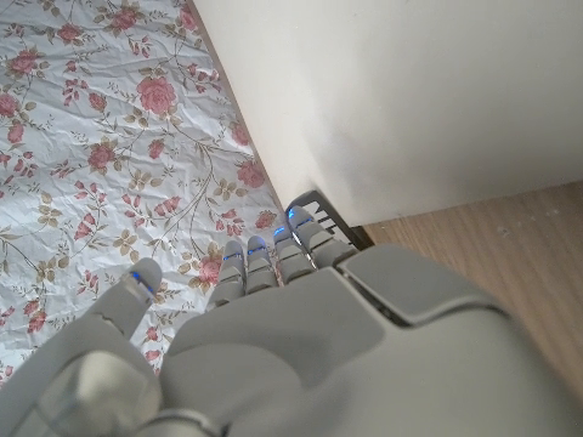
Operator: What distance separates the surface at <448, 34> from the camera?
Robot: Maybe 0.118 m.
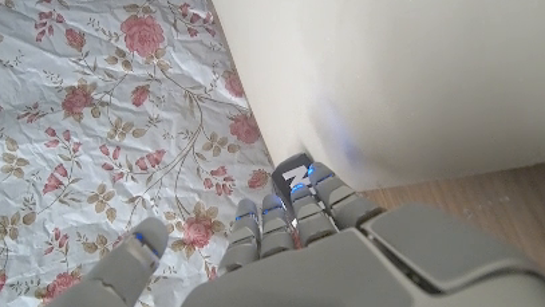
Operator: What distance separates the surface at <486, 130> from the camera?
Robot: Maybe 0.110 m.
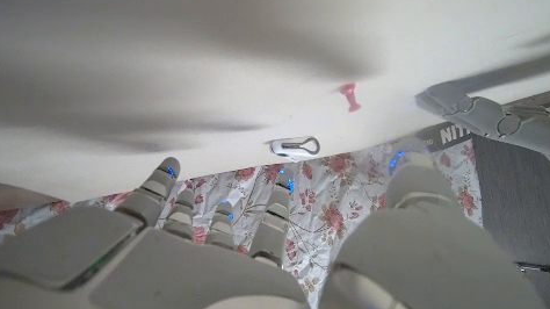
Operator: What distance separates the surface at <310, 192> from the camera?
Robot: Maybe 0.726 m.
